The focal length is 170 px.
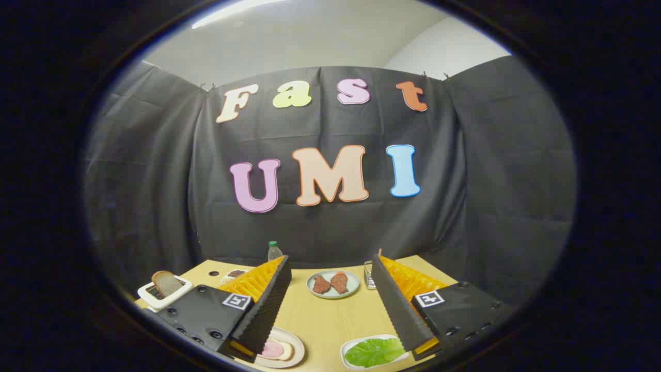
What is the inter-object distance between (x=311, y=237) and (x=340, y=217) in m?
0.191

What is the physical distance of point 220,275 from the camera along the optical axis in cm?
56.4

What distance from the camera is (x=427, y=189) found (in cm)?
84.3

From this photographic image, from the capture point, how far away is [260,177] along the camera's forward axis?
32.14 inches

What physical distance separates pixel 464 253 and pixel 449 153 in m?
0.769

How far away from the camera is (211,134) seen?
77.7cm

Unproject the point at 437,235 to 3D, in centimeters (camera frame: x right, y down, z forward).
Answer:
(60.8, 29.5, 85.3)

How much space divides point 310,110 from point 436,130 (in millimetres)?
758

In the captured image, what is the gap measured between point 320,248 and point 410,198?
573mm

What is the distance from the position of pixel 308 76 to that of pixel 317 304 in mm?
1299

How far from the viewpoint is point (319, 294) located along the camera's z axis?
1.607ft

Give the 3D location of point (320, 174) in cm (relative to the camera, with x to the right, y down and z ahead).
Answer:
(-7.1, -10.4, 82.7)

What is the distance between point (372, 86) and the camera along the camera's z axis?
0.813m

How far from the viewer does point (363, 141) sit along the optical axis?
829 mm

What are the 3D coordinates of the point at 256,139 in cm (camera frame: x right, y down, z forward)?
(-42.3, -32.8, 80.4)

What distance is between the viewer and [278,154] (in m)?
0.813

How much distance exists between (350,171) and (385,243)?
480 mm

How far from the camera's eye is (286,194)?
825 mm
